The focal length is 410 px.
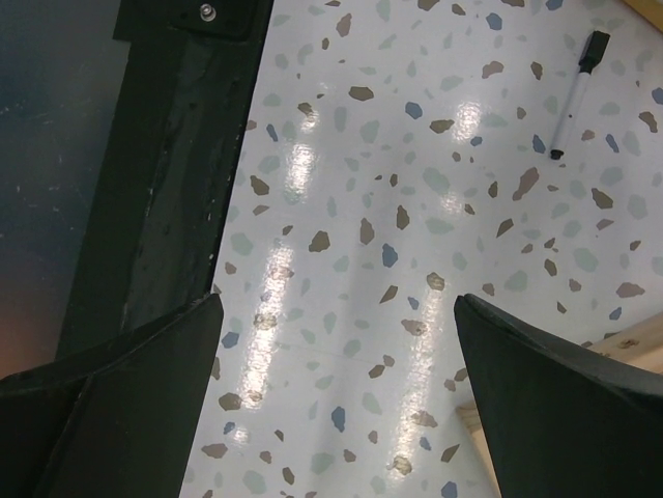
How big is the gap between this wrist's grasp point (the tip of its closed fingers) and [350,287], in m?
0.179

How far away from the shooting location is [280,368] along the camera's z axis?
12.89 inches

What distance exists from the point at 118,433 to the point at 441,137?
30.9 cm

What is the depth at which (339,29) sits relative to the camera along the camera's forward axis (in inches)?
13.46

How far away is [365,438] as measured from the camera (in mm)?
320

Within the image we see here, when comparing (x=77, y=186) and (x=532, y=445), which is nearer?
(x=532, y=445)

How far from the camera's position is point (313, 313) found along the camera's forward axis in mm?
329

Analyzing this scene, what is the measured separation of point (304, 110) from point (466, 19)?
0.155 metres

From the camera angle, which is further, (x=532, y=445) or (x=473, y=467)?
(x=473, y=467)

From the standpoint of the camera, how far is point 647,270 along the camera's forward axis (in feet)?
1.031

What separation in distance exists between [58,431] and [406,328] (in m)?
0.278

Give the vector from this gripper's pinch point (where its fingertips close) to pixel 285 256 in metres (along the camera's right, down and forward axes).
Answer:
(-0.043, -0.017, 0.183)

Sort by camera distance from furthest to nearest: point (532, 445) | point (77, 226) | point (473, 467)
point (77, 226), point (473, 467), point (532, 445)

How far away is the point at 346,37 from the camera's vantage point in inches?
13.43

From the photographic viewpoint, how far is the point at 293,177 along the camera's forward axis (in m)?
0.336

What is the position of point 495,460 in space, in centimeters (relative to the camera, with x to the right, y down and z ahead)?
(4.3, 5.7, 11.2)

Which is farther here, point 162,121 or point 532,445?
point 162,121

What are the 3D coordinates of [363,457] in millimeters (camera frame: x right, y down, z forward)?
(18, 159, 319)

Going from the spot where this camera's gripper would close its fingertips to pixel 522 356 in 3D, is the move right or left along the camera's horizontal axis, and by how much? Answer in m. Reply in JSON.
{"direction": "right", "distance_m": 0.044}

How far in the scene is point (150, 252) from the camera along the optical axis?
1.096 feet

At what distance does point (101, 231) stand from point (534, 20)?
39.9cm

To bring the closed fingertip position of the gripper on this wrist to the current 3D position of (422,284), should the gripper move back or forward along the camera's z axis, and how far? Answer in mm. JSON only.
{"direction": "forward", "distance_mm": 175}

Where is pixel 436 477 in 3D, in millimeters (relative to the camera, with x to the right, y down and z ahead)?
(76, 173, 315)

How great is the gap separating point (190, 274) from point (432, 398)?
0.218 metres

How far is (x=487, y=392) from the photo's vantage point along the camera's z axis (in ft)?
0.388

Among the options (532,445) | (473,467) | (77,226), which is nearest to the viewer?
(532,445)

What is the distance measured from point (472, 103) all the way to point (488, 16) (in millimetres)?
76
